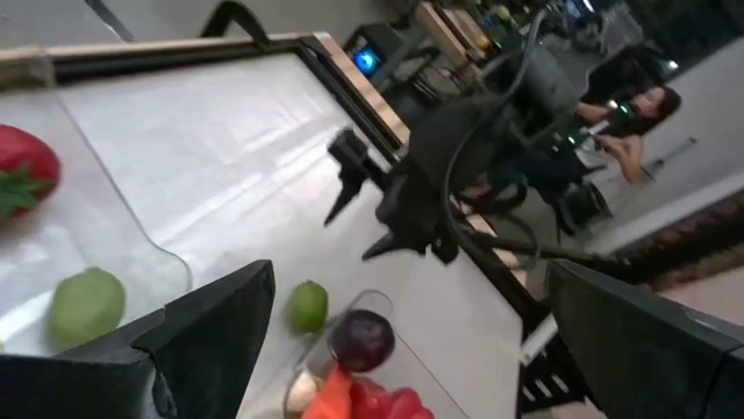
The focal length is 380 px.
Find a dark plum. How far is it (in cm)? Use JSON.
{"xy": [363, 336], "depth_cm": 35.3}
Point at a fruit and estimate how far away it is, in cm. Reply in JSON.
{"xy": [29, 162], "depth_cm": 26.2}
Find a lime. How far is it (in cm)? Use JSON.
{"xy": [86, 312], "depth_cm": 26.7}
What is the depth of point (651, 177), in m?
4.916
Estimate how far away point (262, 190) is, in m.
0.500
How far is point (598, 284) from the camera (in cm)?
8.6
